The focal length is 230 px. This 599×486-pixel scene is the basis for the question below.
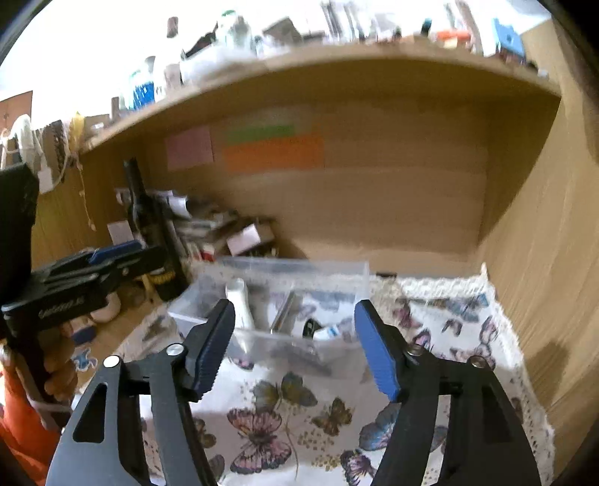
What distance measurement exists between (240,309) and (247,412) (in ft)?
0.523

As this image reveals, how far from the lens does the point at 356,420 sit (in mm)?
189

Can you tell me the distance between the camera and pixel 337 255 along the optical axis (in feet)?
1.542

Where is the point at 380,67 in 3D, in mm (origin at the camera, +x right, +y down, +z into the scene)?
(83, -174, 159)

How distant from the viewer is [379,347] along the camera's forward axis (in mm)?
82

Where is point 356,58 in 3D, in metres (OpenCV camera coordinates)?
(0.053, -0.161, 0.141)

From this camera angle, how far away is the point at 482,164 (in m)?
0.289

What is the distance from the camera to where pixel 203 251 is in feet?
1.410

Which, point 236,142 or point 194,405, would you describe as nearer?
point 194,405

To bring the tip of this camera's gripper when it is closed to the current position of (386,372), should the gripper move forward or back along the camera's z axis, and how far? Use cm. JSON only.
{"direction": "back", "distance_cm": 5.9}

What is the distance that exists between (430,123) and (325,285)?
34.5 centimetres

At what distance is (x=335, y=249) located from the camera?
46.5 cm

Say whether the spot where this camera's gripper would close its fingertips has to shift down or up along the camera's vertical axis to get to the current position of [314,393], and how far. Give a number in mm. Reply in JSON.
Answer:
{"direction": "down", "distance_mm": 131}

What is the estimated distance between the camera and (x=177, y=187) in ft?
1.679

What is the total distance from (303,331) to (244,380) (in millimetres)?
105

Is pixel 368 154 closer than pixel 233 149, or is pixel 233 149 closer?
pixel 368 154

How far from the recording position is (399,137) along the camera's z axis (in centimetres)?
33.0

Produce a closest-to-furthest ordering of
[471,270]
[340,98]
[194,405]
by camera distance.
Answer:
[194,405]
[340,98]
[471,270]

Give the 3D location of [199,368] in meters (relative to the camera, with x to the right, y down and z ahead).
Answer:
(-0.032, 0.041, 0.067)

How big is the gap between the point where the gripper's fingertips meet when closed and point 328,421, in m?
0.165

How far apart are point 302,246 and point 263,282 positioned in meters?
0.117

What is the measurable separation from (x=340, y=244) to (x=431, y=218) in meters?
0.188

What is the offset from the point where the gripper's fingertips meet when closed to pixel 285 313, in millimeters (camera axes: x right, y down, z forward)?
(-14, 67, 229)

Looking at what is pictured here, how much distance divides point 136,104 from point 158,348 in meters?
0.385

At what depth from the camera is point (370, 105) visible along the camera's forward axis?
12.54 inches

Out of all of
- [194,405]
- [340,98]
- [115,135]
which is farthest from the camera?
[340,98]
